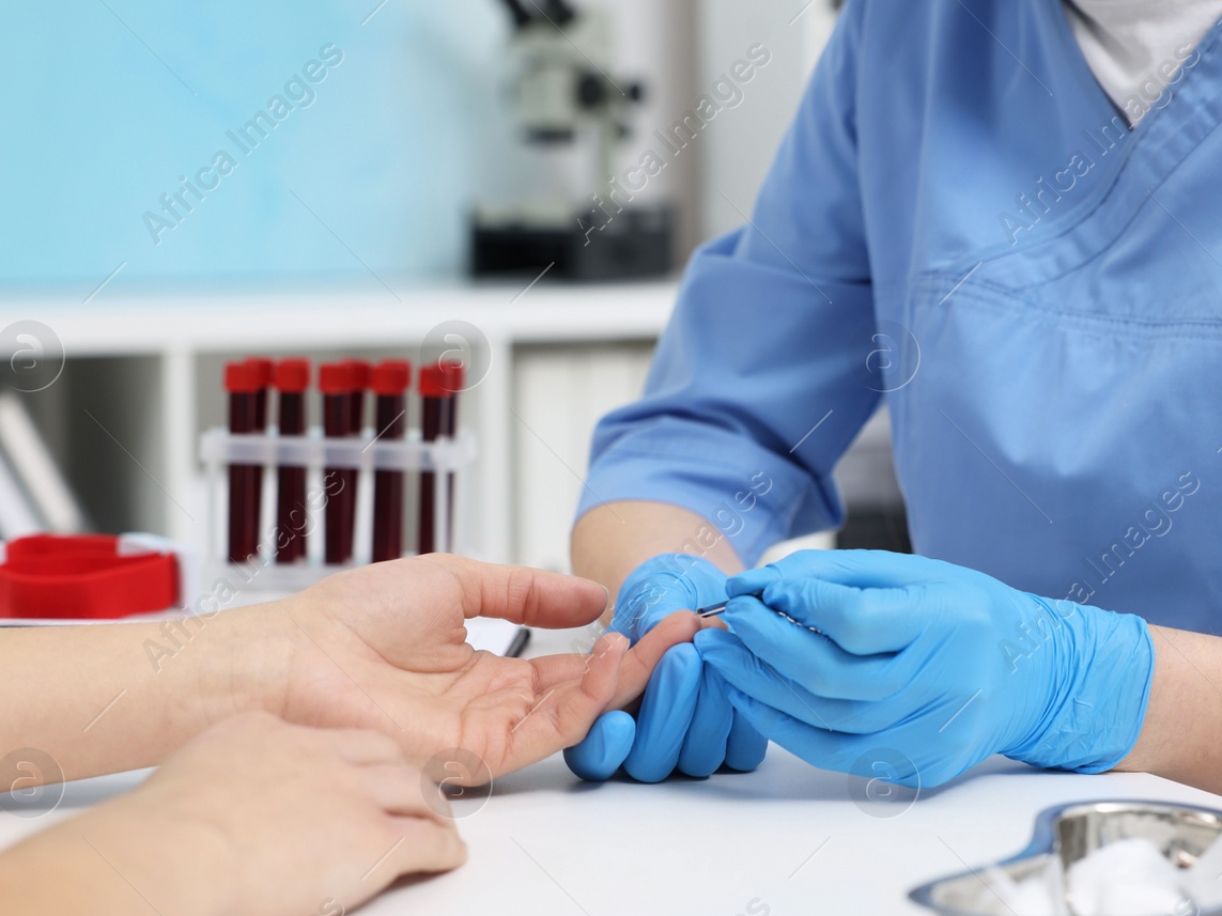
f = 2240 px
What would the blood sample tube at (337, 428) measure tip to tip? [millimetres] A rough figure will do. Digits only.
Answer: 112
Grasp planning: width of the blue latex glove at (927, 667)? [millimetres] A rough figure will do. Digits only.
Answer: 94
How wide does the blood sample tube at (337, 428) measure? [millimetres] A rough figure will do. Digits only.
Answer: 17
The blue latex glove at (927, 667) or the blood sample tube at (337, 428): which one is nearer the camera?
Answer: blue latex glove
What's the range from the camera to the stainless steel bowl at (1089, 835)? [millimetres] A rough figure will do. Digits only.
Answer: 822
